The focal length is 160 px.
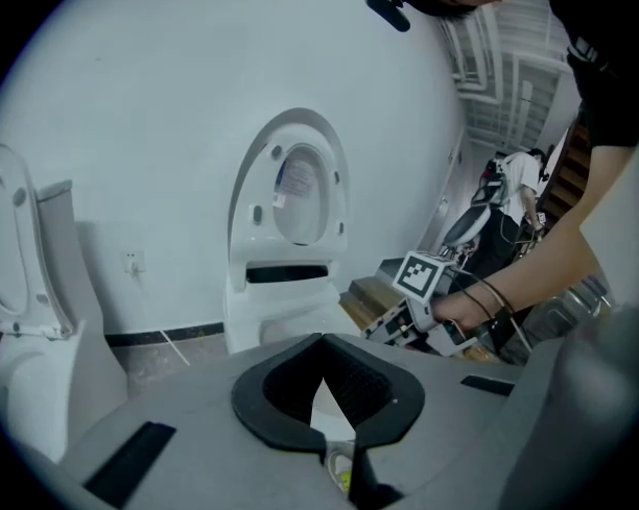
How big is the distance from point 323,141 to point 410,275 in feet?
1.729

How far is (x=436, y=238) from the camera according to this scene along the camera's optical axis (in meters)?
2.469

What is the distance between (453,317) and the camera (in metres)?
0.176

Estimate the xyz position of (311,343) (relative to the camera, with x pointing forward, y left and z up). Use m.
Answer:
(0.091, 0.005, -0.056)

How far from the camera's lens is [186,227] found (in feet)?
1.373

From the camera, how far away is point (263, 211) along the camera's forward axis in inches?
14.57

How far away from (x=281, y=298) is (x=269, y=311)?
2.08 inches

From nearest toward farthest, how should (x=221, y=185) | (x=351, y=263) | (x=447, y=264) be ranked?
1. (x=447, y=264)
2. (x=221, y=185)
3. (x=351, y=263)

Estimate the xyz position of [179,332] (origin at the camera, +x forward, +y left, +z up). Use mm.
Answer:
(546, 658, -363)

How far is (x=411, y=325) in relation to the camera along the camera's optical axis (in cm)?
21.4

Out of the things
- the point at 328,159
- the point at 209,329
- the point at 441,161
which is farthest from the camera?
the point at 441,161

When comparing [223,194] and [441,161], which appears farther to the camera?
[441,161]

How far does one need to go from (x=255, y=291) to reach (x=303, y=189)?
1.190 feet

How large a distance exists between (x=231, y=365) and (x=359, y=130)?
877mm

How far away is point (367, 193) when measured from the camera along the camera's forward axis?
86.3cm

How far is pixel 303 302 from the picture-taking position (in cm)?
50.6

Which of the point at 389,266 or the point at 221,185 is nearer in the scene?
the point at 221,185

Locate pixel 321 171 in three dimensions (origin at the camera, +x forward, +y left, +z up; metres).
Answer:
(0.506, -0.006, 0.288)

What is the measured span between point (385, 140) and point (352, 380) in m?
1.038

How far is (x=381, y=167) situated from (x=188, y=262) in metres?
1.059

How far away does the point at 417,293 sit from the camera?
0.680ft

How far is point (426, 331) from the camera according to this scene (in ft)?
0.621

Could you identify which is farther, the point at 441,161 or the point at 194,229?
the point at 441,161
